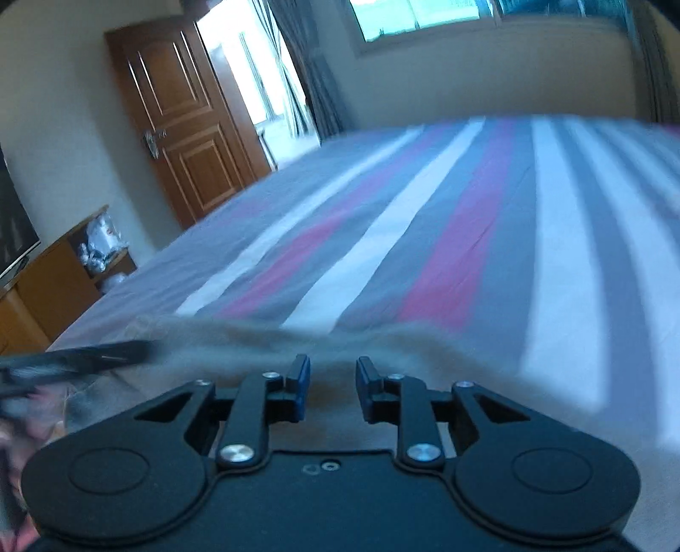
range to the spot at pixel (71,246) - 3.7 feet
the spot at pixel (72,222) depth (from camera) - 4.1 feet
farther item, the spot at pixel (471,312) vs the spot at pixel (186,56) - the spot at pixel (186,56)
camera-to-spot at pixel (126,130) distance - 4.6 feet
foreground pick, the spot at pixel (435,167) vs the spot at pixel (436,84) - the spot at pixel (435,167)
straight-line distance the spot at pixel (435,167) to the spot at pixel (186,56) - 6.7 feet
